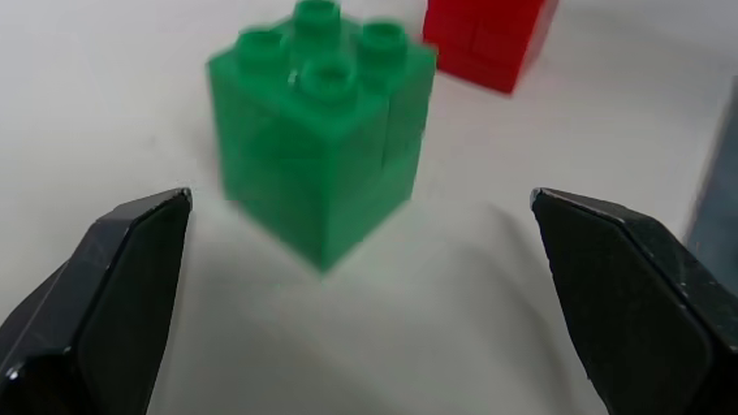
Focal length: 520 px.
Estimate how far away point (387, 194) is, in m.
0.113
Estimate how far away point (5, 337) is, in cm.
6.0
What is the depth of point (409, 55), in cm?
9.7
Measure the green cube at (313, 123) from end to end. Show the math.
Physical size ≈ 5.3 cm
Endpoints: (243, 209), (398, 21)
Size in pixels = √((398 − 243)² + (209 − 21)²) = 244 px
